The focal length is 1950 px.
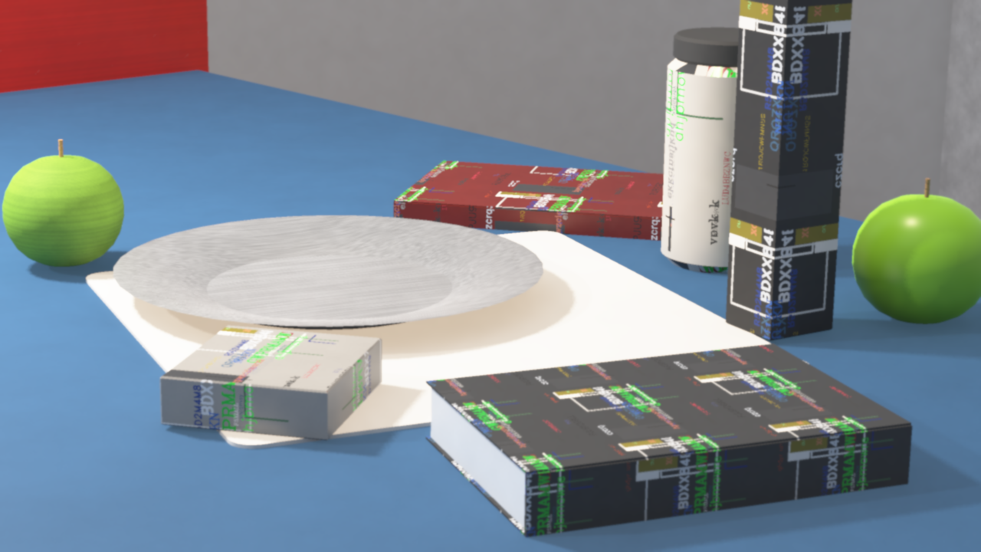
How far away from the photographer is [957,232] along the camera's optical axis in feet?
3.398

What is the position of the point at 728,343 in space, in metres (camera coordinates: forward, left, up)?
(1.023, -0.125, -0.036)

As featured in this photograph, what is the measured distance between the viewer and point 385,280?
1121 millimetres

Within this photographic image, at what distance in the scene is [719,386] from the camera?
2.865 ft

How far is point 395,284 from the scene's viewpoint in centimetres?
111.1

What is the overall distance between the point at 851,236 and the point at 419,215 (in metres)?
0.280

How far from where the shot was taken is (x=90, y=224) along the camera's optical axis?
112.8cm

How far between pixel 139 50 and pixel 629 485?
113.9cm

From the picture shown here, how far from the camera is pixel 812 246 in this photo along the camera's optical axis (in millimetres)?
1028

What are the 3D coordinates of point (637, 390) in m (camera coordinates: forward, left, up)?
(0.867, -0.065, -0.051)

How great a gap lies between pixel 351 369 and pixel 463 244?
0.917ft

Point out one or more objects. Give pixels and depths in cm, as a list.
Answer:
- plate (328, 271): 113.7 cm
- book (538, 199): 128.4 cm

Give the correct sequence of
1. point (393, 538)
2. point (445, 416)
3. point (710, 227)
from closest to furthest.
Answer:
point (393, 538), point (445, 416), point (710, 227)

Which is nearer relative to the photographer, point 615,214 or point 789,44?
point 789,44

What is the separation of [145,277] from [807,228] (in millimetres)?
363

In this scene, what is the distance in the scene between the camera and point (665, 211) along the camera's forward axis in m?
1.177

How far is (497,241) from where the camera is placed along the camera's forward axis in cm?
116.5

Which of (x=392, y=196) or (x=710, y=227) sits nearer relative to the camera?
(x=710, y=227)
